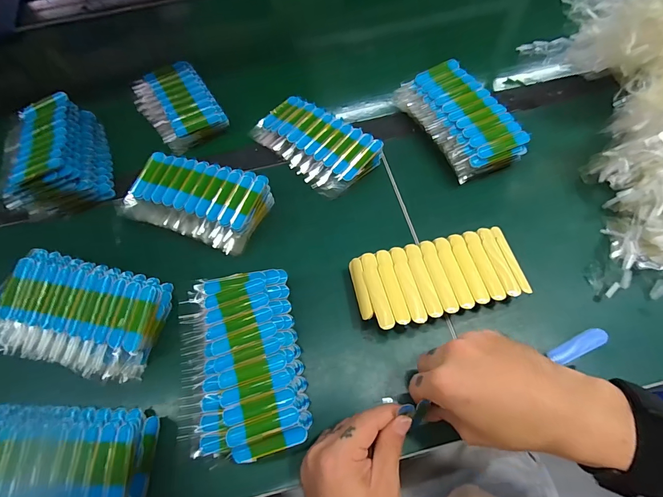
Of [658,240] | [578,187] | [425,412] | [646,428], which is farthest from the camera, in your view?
[578,187]

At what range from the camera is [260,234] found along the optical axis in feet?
1.360

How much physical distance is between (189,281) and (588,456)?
0.351 m

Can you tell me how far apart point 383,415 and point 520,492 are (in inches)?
12.96

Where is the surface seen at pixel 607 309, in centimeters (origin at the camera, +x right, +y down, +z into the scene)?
(27.2, 6.0, 35.1)

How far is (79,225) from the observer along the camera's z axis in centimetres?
43.4

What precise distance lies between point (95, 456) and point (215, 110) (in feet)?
1.345

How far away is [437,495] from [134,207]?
1.818 ft

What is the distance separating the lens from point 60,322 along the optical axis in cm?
34.5

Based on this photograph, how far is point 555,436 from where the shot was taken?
0.706ft

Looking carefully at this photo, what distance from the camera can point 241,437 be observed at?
0.291m

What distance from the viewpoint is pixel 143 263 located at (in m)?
0.402

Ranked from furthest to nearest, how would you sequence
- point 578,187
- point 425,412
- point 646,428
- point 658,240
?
point 578,187, point 658,240, point 425,412, point 646,428

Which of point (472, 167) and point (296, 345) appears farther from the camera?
point (472, 167)

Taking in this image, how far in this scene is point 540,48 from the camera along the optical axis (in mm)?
490

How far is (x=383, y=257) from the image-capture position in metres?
0.353

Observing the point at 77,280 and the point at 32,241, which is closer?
the point at 77,280

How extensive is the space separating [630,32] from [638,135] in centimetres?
14.1

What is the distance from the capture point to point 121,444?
0.941 ft

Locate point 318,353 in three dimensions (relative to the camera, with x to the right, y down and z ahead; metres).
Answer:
(-0.013, 0.104, 0.351)

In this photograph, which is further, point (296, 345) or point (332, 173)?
point (332, 173)

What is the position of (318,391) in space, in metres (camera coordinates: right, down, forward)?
(-0.013, 0.135, 0.337)

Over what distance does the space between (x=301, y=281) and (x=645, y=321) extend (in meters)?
0.341
